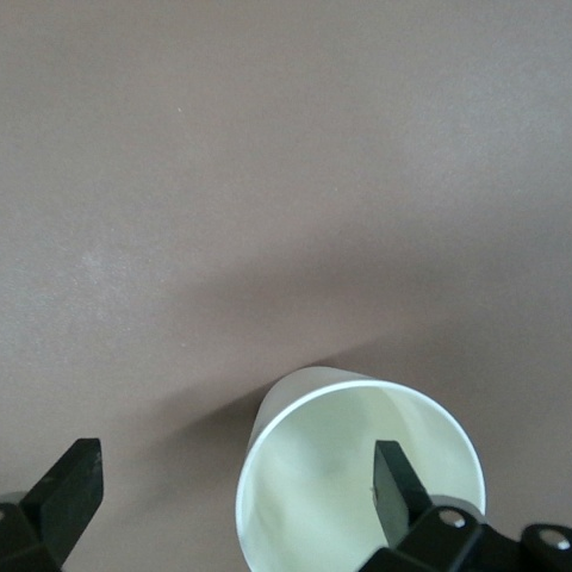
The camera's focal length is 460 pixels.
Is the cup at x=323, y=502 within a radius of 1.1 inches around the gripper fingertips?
No.
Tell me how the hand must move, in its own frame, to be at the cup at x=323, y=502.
Right: 1.4 inches; down: 1.5 inches; forward: 1.6 inches.
